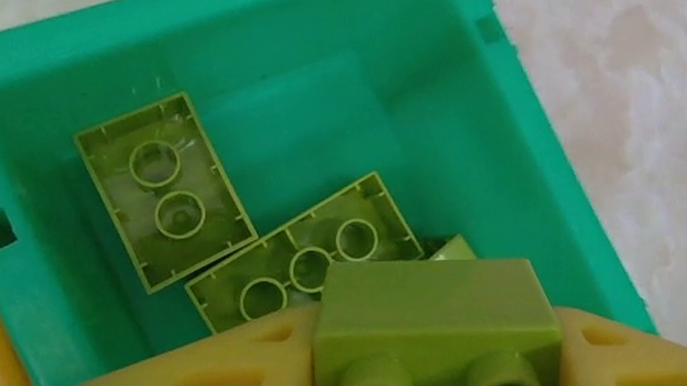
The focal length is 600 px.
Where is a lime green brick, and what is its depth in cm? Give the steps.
Location: (435, 315)
Opposite edges: (313, 367), (560, 367)
Apparent span = 560 - 313 = 247 px
Actual span ≈ 3.2 cm
Distance from the camera = focal length * actual span / apparent span = 600 * 3.2 / 247 = 7.8 cm
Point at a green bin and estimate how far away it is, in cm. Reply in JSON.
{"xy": [552, 183], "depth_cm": 14.9}
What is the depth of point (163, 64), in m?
0.141
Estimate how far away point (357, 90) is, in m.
0.214
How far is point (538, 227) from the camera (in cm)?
15.8
